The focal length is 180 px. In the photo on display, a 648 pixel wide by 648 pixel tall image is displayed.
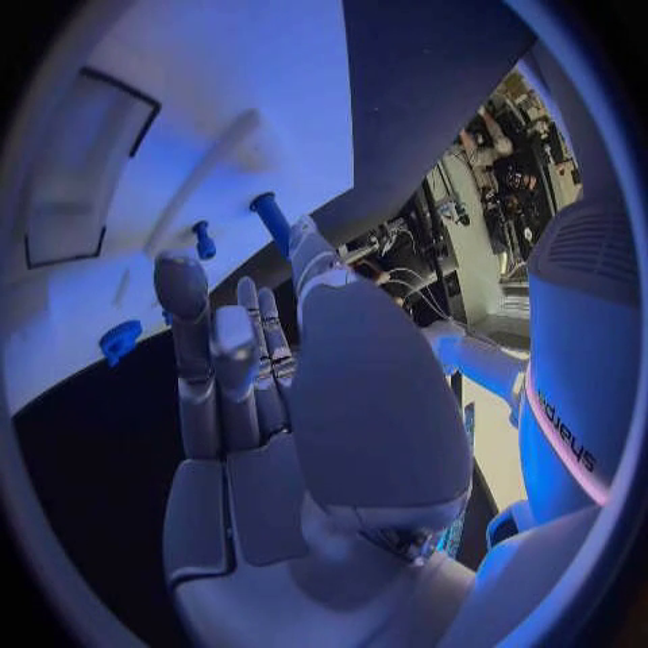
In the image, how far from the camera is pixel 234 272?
254 mm

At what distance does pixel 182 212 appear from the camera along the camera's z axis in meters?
0.084

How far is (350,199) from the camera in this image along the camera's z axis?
245 millimetres

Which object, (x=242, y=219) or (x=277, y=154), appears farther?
(x=242, y=219)

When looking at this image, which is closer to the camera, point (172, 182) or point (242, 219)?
point (172, 182)

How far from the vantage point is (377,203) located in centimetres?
32.8

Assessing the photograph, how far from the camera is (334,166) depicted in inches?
5.63

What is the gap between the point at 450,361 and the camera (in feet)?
1.392

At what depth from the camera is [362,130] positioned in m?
0.110

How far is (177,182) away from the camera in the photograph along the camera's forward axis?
0.217 ft

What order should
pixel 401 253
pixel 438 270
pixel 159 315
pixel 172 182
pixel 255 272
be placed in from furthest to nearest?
1. pixel 401 253
2. pixel 438 270
3. pixel 255 272
4. pixel 159 315
5. pixel 172 182

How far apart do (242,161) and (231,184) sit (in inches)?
0.59

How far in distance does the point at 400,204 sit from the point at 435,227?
19.6 centimetres

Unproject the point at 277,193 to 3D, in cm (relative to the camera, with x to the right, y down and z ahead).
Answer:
(-3.5, -8.8, 13.5)

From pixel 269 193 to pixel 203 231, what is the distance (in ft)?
0.180

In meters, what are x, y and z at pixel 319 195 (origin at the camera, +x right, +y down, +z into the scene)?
(0.000, -0.115, 0.182)

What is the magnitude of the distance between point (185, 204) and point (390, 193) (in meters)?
0.348

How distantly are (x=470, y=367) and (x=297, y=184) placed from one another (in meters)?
0.512

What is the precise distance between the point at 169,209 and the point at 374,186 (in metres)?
0.263

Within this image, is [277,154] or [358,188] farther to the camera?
[358,188]

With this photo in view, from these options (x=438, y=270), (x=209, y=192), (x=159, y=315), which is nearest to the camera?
(x=209, y=192)

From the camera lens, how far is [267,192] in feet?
0.408

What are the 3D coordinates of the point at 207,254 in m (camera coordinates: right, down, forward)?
(-0.076, -0.038, 0.106)
